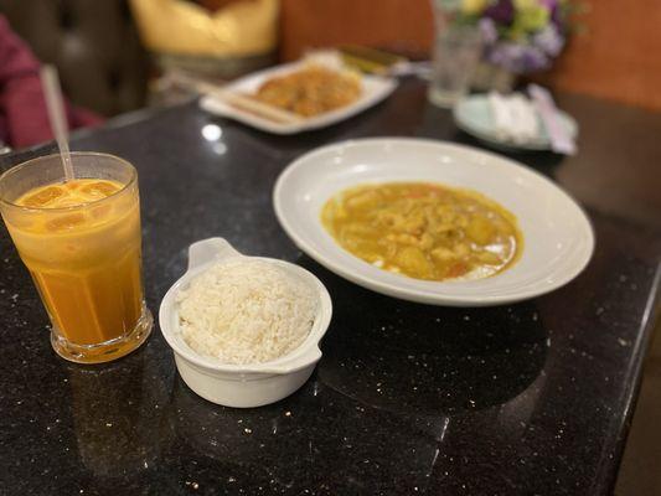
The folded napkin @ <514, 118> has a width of 6 centimeters.
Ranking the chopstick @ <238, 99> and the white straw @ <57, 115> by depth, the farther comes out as the chopstick.
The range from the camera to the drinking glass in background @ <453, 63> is 118 centimeters.
